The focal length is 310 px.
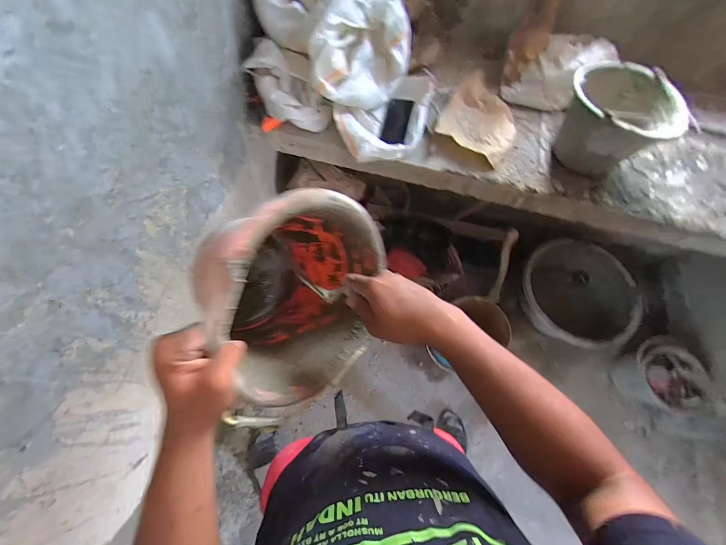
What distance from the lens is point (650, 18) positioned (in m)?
0.764

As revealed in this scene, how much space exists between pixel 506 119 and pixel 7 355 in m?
1.127

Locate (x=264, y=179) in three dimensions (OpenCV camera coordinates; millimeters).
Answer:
(-331, -314, 1042)

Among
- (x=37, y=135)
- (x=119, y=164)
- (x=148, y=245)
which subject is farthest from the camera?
(x=148, y=245)

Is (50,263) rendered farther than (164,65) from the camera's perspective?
No

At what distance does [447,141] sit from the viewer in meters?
0.820

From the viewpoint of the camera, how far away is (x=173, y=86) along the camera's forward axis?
0.591 metres

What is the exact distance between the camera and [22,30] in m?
0.360

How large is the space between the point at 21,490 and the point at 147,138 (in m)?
0.611

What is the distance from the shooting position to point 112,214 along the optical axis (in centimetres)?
53.4

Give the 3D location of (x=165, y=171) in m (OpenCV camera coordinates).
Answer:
(-0.399, -0.205, 0.627)

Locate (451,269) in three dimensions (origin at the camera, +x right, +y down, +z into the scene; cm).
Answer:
(40.1, -1.3, 139.7)

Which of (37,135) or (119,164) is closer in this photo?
(37,135)

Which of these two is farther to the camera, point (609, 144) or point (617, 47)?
point (617, 47)

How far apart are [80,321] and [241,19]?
0.726 m

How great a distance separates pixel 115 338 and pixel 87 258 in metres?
0.183

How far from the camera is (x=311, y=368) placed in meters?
0.489

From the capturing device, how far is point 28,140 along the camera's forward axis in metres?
0.393

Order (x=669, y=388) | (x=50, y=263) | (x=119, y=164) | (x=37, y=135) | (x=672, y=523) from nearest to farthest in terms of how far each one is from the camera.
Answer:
(x=672, y=523) < (x=37, y=135) < (x=50, y=263) < (x=119, y=164) < (x=669, y=388)

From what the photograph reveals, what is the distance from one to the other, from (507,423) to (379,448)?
0.535 ft

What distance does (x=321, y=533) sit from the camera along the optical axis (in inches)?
11.87

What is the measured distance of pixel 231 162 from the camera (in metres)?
0.868

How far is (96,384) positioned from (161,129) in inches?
19.63
